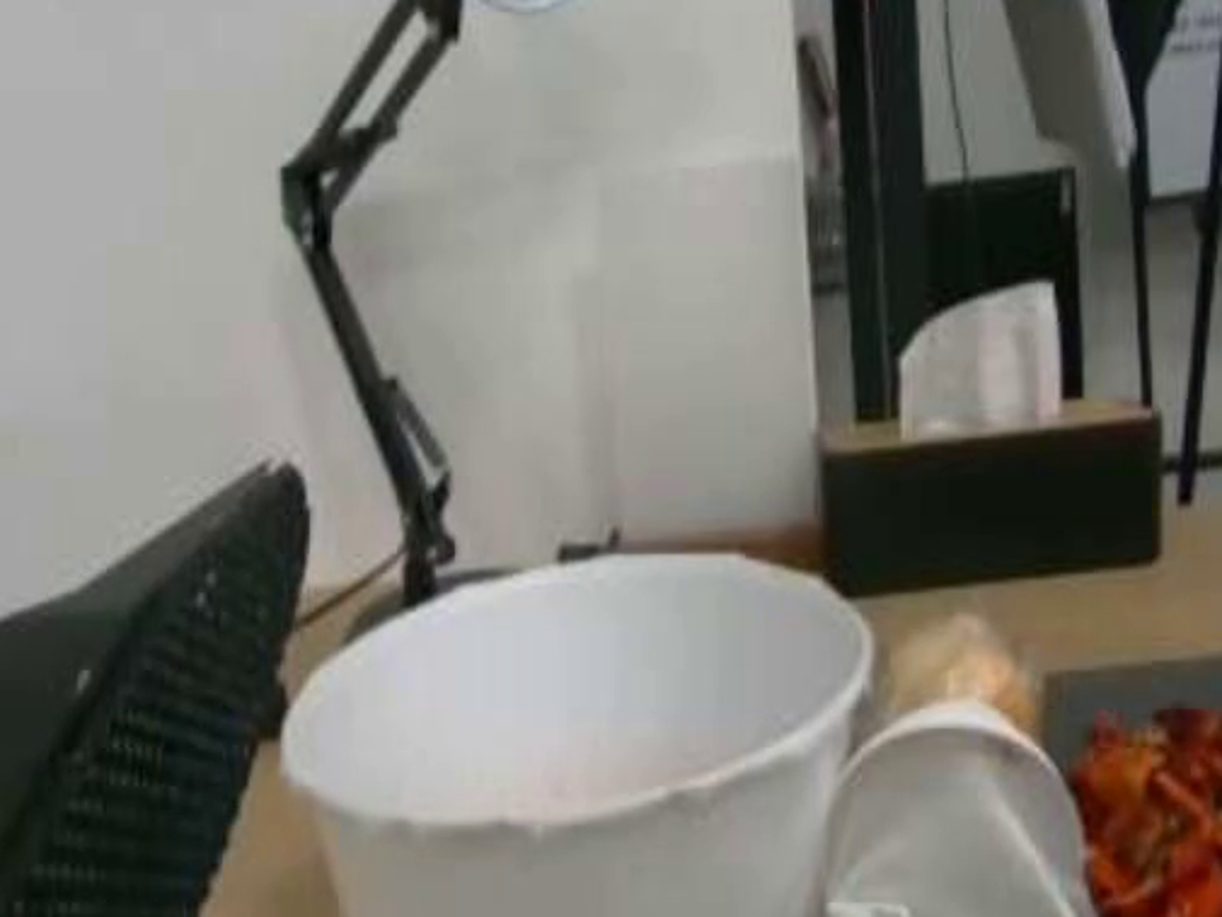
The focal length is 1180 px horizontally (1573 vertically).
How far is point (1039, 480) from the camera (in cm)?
78.1
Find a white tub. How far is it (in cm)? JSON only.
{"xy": [569, 768], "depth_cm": 54.7}
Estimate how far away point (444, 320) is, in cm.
90.0
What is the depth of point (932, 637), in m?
0.55
